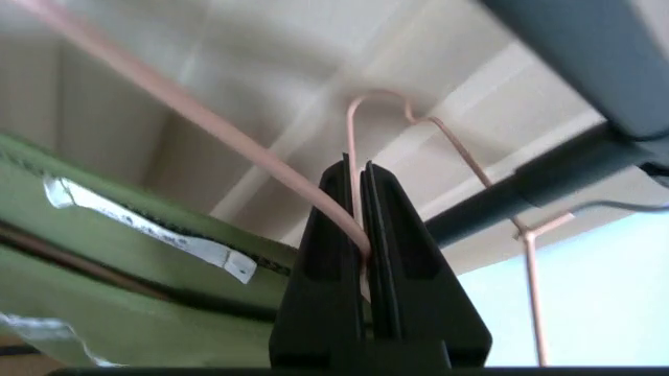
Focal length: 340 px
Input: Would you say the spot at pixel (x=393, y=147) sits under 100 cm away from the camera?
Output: Yes
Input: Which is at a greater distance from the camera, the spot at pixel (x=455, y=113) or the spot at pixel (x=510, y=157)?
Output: The spot at pixel (x=510, y=157)
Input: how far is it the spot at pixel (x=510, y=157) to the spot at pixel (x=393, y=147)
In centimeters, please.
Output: Roughly 21.4 cm
